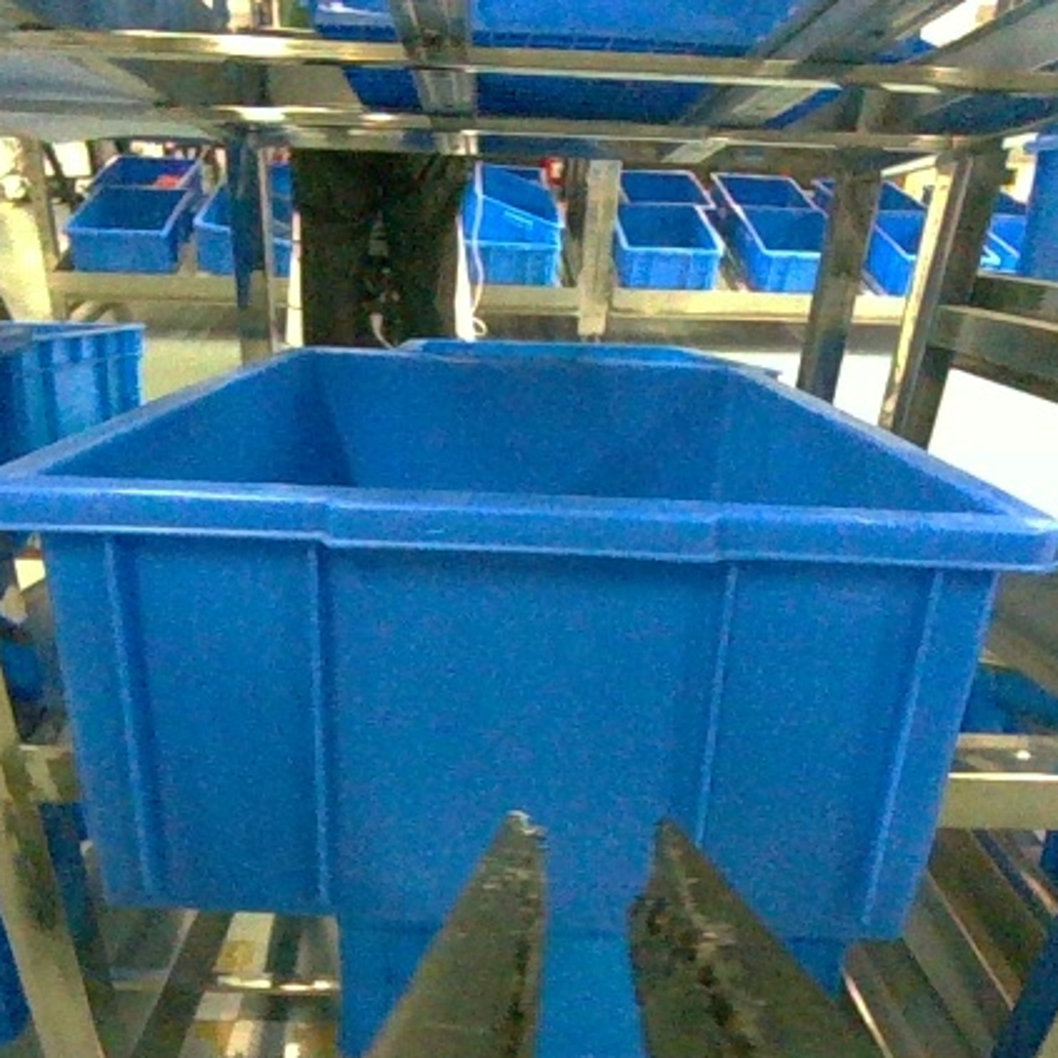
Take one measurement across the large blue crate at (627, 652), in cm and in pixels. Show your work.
Physical size ≈ 30.4 cm
Opposite edges: (60, 639), (973, 660)
Size in pixels = √((973 - 60)² + (660 - 639)²) = 913 px
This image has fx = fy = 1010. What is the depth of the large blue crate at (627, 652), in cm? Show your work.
Distance from the camera = focal length · physical size / size in pixels = 1010 · 30.4 / 913 = 33.6 cm
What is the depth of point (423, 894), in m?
0.372
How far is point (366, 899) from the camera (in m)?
0.373
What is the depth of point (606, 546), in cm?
30.1
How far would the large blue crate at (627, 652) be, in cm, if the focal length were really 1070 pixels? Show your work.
Distance from the camera = focal length · physical size / size in pixels = 1070 · 30.4 / 913 = 35.6 cm
